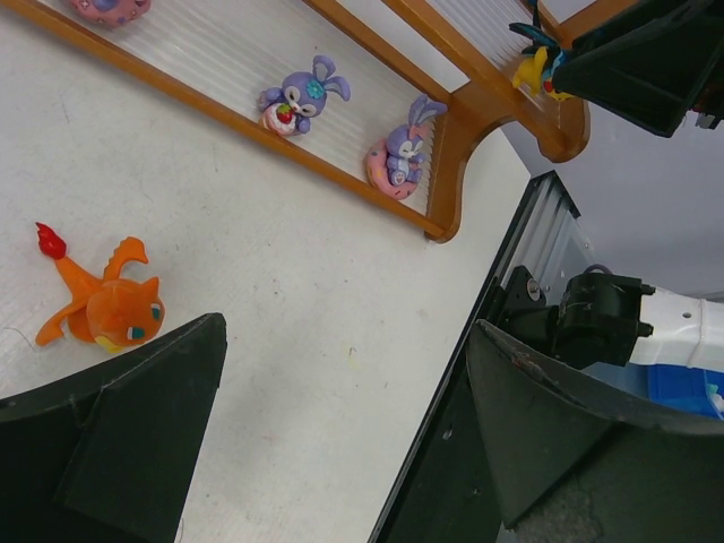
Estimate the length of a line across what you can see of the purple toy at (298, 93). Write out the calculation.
Real size ≈ 3.7 cm
Endpoints: (287, 77), (314, 117)
Apparent size = √((314 − 287)² + (117 − 77)²) = 48 px
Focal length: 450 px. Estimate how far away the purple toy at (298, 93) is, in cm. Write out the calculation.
Distance from the camera = focal length × real size ÷ apparent size = 450 × 3.7 ÷ 48 = 34.7 cm
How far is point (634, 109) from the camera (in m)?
0.272
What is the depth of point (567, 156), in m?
0.370
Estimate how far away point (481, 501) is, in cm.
45.5
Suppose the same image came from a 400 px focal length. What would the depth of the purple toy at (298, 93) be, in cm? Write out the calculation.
Distance from the camera = focal length × real size ÷ apparent size = 400 × 3.7 ÷ 48 = 30.8 cm
